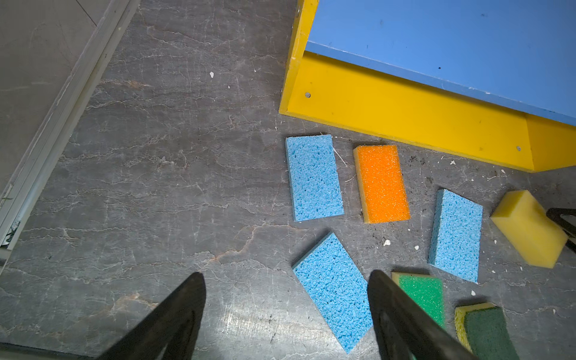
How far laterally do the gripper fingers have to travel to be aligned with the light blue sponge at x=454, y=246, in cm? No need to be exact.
right by 27
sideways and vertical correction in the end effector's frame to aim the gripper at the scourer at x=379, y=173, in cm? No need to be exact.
right by 15 and down by 6
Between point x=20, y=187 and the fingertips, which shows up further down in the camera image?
The fingertips.
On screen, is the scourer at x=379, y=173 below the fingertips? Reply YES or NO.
NO.
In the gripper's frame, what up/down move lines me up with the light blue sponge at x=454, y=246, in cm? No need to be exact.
down by 16
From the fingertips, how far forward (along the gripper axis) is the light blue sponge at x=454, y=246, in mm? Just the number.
170
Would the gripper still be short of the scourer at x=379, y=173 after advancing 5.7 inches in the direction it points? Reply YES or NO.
YES.
